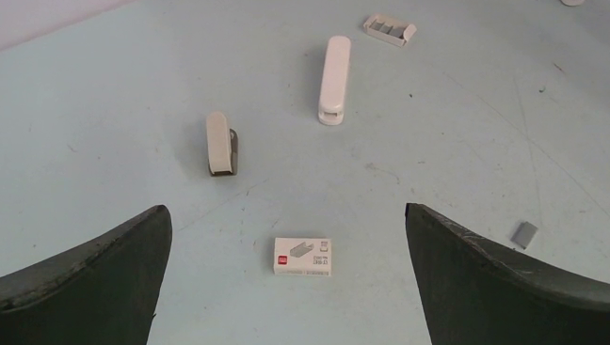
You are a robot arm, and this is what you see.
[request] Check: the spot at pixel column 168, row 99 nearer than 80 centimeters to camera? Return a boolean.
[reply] true
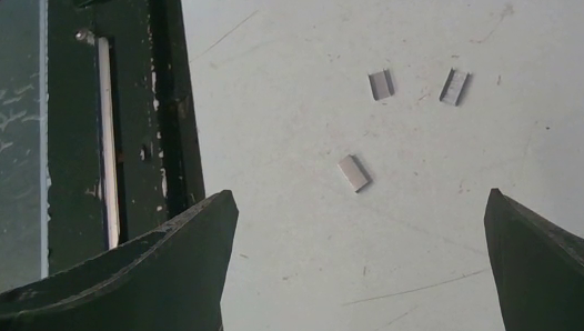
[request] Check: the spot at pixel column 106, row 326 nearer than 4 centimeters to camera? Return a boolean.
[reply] false
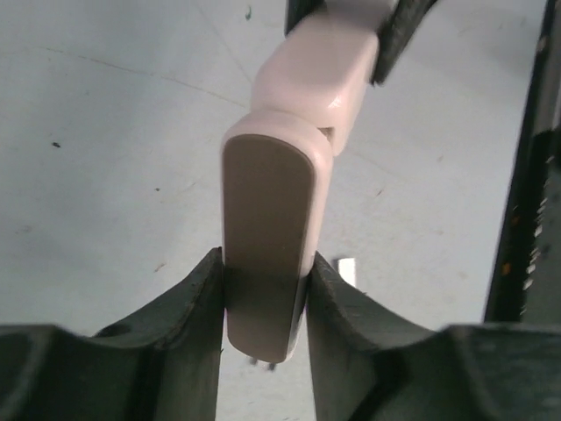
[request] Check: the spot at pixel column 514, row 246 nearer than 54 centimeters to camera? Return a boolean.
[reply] true
